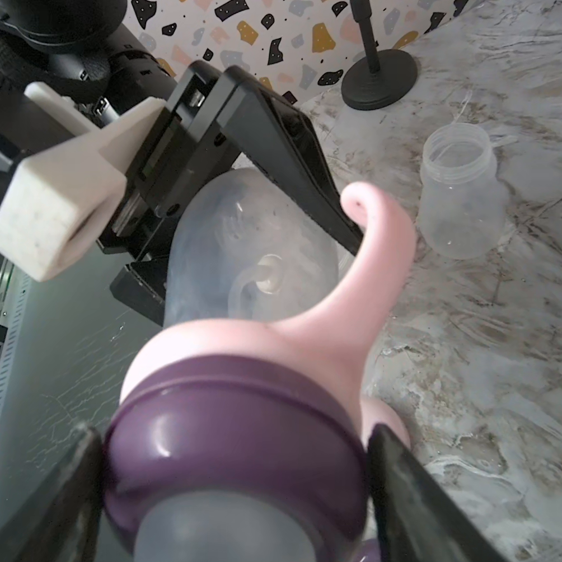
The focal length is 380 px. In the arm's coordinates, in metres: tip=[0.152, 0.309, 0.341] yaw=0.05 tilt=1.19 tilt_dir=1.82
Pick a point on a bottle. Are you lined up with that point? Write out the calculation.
Bottle: pixel (463, 195)
Where the gripper would land, going straight down: (239, 446)
Error right in the picture ≈ 0.118 m
Error up in the picture ≈ 0.215 m
Picture right, in the arm's axes = (cos(yaw), sin(yaw)) = (cos(0.05), sin(0.05)) = (0.999, 0.050)
Picture up, in the arm's axes = (-sin(yaw), cos(yaw)) = (-0.050, 0.999)
Move = error right × picture right + error up × picture up = 0.118 × (0.999, 0.050) + 0.215 × (-0.050, 0.999) = (0.107, 0.221) m
Goal = tip + move = (0.152, 0.309) + (0.107, 0.221) = (0.259, 0.530) m
Distance to move = √(0.107² + 0.221²) = 0.246 m
Lined up (within 0.02 m)? 0.246 ≥ 0.02, so no
